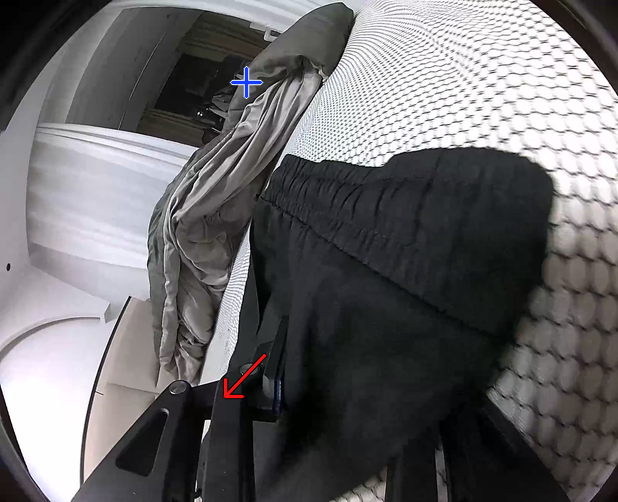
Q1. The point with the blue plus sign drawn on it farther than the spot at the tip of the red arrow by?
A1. ~1.8 feet

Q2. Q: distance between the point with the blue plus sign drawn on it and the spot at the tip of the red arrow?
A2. ~2.9 feet

